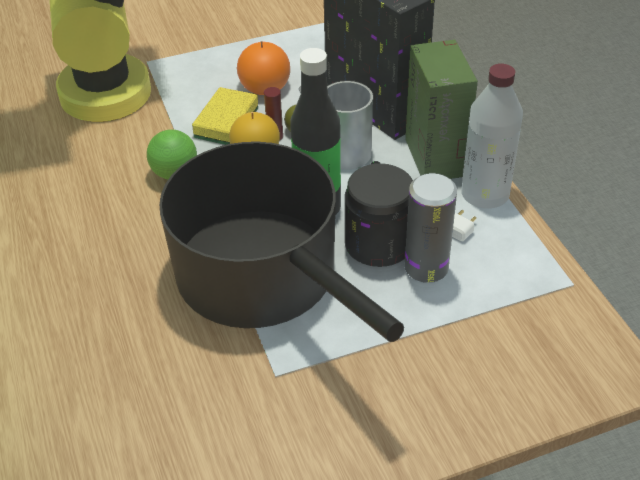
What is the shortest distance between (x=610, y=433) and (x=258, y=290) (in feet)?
4.015

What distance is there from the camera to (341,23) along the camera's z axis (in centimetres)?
127.3

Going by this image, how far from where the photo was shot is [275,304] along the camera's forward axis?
104.9 cm

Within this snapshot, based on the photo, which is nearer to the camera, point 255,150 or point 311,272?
point 311,272

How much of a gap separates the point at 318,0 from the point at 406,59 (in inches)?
16.15

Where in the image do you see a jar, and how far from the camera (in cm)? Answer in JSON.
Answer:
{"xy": [377, 214], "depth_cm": 107.1}

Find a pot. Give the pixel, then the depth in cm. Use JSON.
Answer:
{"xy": [258, 222], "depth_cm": 119.0}

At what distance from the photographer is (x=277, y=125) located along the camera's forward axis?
1289 millimetres

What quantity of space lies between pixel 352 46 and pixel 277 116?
140 mm

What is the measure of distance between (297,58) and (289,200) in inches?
14.16

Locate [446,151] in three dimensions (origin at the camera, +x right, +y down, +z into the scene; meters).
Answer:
(0.164, -0.115, 1.209)

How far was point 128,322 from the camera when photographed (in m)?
1.086

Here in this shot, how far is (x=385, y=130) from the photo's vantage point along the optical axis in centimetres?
131.1

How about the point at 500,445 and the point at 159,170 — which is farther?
the point at 159,170

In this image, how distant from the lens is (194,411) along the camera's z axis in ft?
3.270

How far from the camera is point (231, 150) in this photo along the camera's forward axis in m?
1.131

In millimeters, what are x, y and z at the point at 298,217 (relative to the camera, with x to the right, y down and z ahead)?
(-27, -29, 1189)

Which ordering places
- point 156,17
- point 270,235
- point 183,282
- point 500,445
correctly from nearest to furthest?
point 500,445
point 183,282
point 270,235
point 156,17

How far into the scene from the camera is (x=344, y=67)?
4.326 ft
